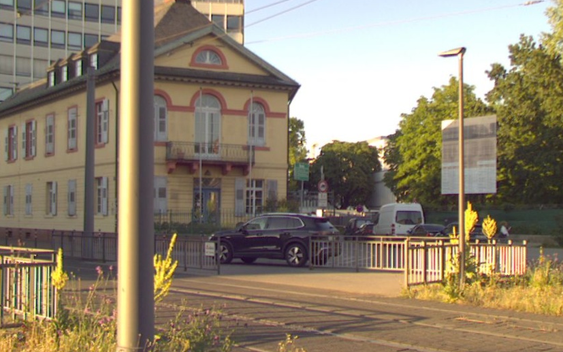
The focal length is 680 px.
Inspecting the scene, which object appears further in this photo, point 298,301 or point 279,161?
point 279,161

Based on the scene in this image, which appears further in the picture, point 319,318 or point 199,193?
point 199,193

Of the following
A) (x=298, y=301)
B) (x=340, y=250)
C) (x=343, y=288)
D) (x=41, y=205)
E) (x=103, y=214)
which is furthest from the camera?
(x=41, y=205)

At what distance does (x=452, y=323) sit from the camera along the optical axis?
380 inches

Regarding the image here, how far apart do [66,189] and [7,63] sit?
34583 mm

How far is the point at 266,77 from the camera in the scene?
3818 cm

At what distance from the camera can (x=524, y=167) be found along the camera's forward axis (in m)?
59.7

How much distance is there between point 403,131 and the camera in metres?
79.5

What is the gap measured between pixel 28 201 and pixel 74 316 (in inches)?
1466

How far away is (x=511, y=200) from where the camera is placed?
205 ft

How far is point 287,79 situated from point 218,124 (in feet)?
21.2

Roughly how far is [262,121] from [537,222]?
77.4 ft

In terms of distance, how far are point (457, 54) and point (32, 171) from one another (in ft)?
119

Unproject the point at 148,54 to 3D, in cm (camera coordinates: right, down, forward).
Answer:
(-103, -91, 520)

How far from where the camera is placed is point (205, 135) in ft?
139

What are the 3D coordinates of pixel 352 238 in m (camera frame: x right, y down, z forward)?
(1.88, 1.64, 18.26)

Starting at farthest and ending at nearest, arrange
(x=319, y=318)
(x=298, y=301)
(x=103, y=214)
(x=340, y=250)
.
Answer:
1. (x=103, y=214)
2. (x=340, y=250)
3. (x=298, y=301)
4. (x=319, y=318)

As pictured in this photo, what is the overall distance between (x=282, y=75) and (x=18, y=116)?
66.2 ft

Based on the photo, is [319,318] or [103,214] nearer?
[319,318]

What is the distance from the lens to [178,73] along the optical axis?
35986mm

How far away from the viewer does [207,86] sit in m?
36.7

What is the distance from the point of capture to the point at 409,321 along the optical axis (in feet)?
32.7

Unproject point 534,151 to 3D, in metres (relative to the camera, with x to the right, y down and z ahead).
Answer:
(21.39, -1.98, 59.02)
